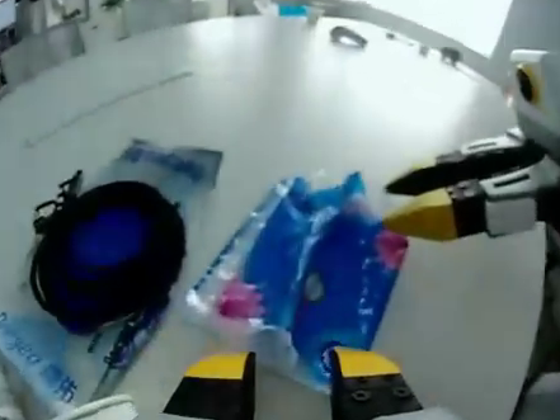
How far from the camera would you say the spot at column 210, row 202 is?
20.5 cm
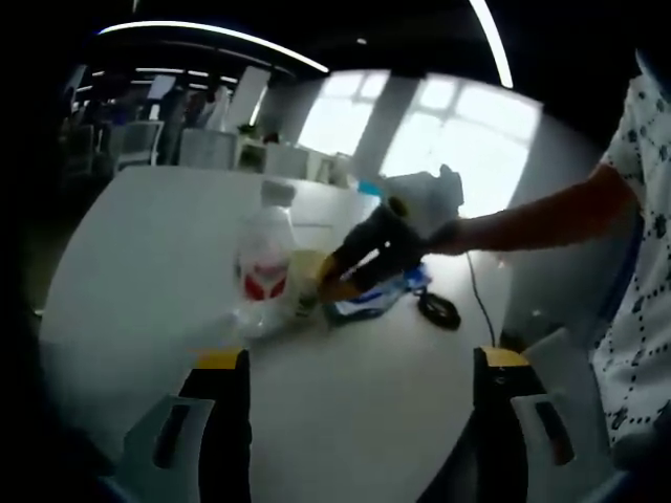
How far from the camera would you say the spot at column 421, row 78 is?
234.8 cm
